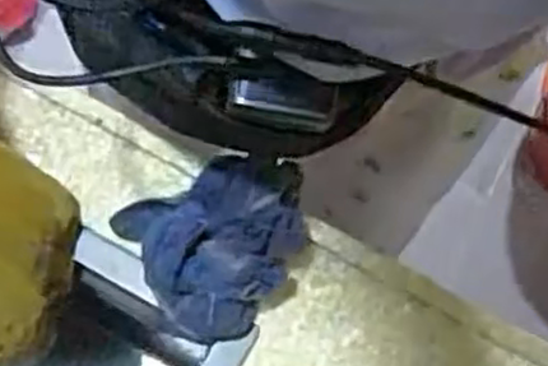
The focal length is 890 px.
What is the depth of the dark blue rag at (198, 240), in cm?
58.9
